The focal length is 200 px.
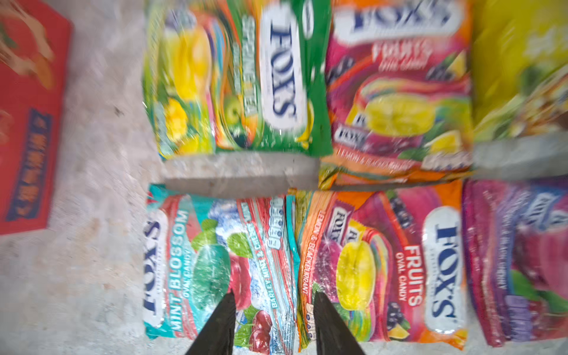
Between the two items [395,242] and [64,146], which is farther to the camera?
[64,146]

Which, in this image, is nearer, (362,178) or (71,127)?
(362,178)

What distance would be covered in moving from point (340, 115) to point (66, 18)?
30.2 centimetres

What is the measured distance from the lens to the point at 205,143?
0.17 meters

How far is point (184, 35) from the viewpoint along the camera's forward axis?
0.16 metres

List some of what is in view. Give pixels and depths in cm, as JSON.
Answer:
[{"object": "blue packet", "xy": [200, 261], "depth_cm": 16.5}, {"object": "orange packet", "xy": [384, 270], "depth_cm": 15.8}]

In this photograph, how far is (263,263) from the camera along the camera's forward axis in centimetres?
16.7

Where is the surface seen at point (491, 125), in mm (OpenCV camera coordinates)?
(178, -50, 163)

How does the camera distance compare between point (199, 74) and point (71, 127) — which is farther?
point (71, 127)

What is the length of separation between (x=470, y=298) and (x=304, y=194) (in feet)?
0.58

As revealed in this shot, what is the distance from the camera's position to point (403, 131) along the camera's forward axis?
0.16m

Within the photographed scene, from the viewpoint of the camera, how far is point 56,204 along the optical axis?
0.22 meters

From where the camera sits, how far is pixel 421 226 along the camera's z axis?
15.9 cm

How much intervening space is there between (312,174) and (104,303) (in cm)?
25.4

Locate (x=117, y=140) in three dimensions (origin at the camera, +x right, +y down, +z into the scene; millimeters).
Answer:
(-165, -50, 209)

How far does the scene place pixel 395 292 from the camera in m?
0.16

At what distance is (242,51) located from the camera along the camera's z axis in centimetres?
16.3

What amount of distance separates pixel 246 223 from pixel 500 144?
23.7 cm
